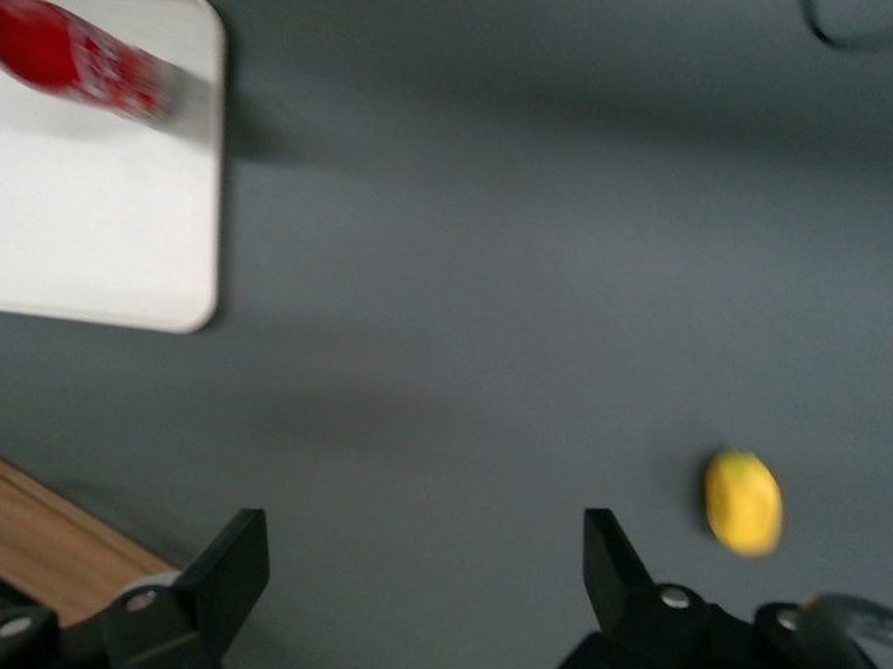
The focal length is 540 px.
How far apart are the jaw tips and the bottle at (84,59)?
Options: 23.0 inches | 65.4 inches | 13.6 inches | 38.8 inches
13.6 inches
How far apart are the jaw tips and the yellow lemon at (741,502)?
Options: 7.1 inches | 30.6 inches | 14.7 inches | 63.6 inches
14.7 inches
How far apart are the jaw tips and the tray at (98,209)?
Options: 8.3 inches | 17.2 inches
17.2 inches
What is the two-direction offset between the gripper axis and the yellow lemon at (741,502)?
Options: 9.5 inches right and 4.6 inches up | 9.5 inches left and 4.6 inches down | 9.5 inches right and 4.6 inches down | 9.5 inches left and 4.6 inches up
9.5 inches right and 4.6 inches down
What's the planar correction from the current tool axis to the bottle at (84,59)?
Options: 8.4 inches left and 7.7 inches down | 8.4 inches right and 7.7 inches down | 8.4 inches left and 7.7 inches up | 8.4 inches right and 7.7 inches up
8.4 inches left and 7.7 inches up
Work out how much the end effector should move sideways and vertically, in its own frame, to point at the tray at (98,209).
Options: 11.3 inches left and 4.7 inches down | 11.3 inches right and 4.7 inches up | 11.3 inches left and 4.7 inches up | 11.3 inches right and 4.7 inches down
11.3 inches left and 4.7 inches up
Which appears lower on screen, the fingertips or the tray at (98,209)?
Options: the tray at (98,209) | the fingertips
the fingertips
